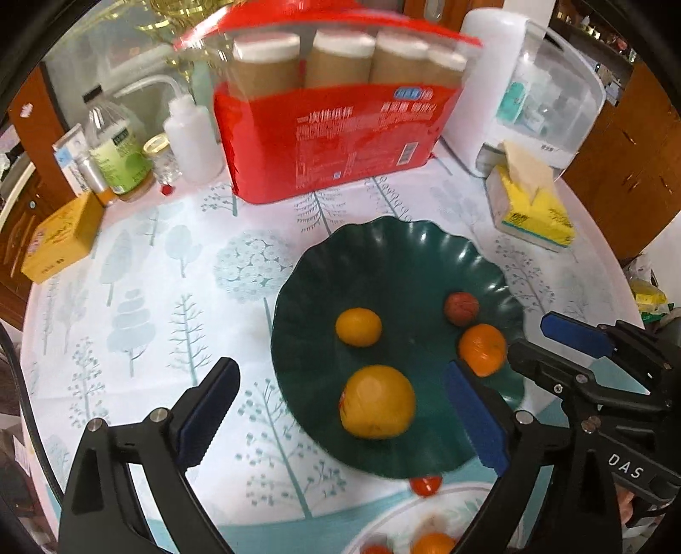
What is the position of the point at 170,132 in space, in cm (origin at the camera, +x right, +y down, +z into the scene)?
(-20.6, -19.1, 22.8)

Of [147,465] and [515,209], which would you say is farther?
[515,209]

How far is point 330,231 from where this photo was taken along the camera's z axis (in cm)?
28.1

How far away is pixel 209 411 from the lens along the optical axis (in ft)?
0.26

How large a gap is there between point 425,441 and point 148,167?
480 mm

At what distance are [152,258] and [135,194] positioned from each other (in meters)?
0.14

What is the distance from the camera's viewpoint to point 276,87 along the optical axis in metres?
0.16

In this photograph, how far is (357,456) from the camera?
0.16 meters

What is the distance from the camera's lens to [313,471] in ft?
0.57

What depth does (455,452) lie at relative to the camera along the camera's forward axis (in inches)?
6.56

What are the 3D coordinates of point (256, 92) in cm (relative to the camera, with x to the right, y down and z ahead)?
(-6.4, -15.3, 15.5)

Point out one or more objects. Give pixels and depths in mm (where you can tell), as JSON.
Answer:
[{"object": "yellow tissue pack", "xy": [531, 209], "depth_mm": 261}, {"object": "big yellow-orange fruit", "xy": [378, 401], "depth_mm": 156}, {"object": "little red fruit", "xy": [425, 484], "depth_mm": 153}, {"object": "white plate", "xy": [409, 515]}, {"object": "tree-print counter", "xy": [170, 298], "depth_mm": 231}, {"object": "green plate", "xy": [396, 238], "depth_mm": 260}]

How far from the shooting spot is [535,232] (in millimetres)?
282

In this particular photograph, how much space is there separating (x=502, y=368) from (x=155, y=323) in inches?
13.67

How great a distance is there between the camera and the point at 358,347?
0.22 metres

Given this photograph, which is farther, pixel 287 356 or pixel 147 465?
pixel 287 356

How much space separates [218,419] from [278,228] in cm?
22.8

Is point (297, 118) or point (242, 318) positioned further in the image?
point (242, 318)
